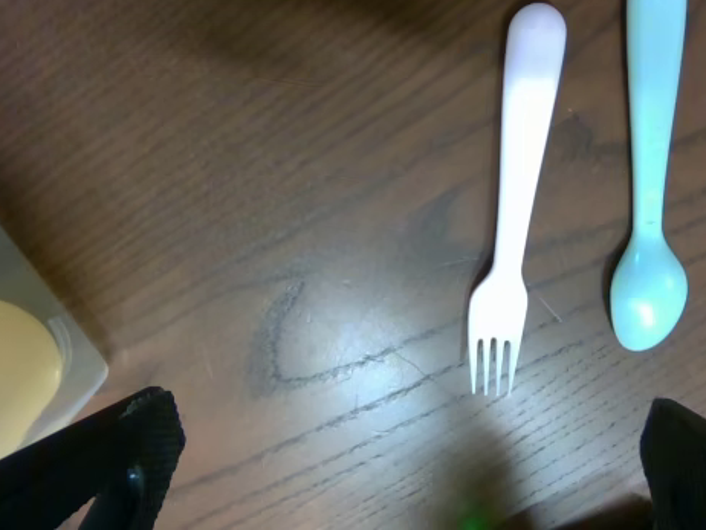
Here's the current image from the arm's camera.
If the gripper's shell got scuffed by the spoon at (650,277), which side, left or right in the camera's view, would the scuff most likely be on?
right
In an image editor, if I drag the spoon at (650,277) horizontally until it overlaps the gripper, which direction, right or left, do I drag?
left
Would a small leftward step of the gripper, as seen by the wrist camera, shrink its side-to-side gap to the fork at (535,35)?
no
